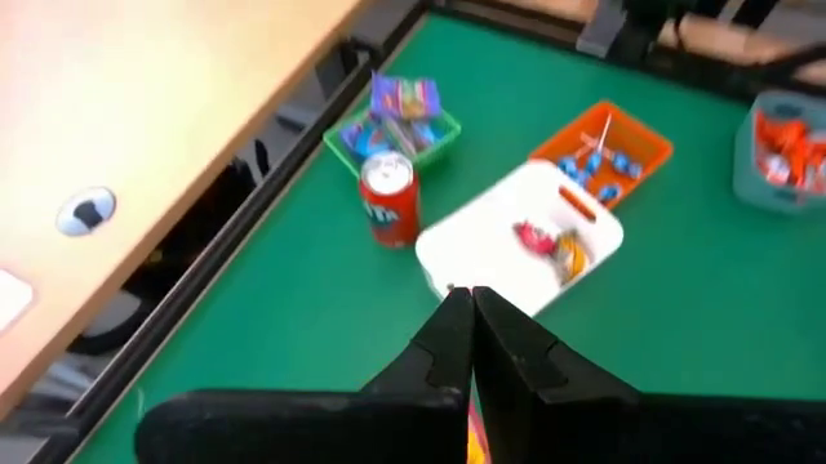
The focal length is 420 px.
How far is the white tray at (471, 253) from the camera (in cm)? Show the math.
Real size: about 15.1 cm
Edge pixels: (482, 192), (554, 298)
Apparent size = sqrt((554 - 482)^2 + (298 - 192)^2) = 128 px
Distance from the camera = focal length * real size / apparent size = 420 * 15.1 / 128 = 49.5 cm
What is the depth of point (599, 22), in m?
0.69
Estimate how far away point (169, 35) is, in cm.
72.7
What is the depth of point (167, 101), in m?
0.65
